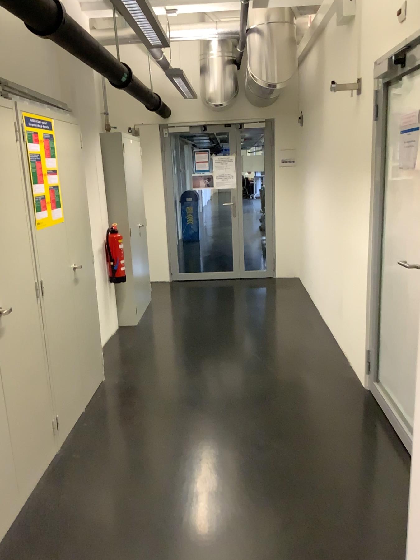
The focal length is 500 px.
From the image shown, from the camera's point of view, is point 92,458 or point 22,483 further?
point 92,458

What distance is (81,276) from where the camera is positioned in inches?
134

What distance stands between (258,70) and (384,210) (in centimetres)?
240

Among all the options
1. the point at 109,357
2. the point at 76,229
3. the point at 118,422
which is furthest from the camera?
the point at 109,357

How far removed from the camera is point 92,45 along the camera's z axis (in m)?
2.78

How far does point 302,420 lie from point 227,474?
2.33 feet

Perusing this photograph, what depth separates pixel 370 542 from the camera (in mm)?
2058

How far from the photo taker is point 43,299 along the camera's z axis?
268cm

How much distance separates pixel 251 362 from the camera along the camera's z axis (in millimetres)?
4003

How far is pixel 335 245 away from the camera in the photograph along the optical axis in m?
4.26

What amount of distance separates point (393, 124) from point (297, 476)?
1.95 metres

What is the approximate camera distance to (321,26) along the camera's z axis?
3.88m

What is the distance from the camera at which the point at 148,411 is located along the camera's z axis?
128 inches

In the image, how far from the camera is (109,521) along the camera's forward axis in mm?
2245

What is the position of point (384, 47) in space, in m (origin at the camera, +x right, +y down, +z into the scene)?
(0.93, -1.24, 2.64)

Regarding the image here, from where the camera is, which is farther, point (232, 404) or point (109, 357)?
point (109, 357)

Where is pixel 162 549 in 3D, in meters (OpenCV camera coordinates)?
(-0.20, 1.12, 2.07)

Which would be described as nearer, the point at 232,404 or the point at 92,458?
the point at 92,458

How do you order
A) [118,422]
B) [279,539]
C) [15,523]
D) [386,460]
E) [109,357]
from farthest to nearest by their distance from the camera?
[109,357]
[118,422]
[386,460]
[15,523]
[279,539]

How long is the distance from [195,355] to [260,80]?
2.69 meters

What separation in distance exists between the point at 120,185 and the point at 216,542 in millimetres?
3553

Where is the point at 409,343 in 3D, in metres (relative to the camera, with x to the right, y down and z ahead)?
(1.08, 0.35, 2.70)

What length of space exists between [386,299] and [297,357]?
116 cm
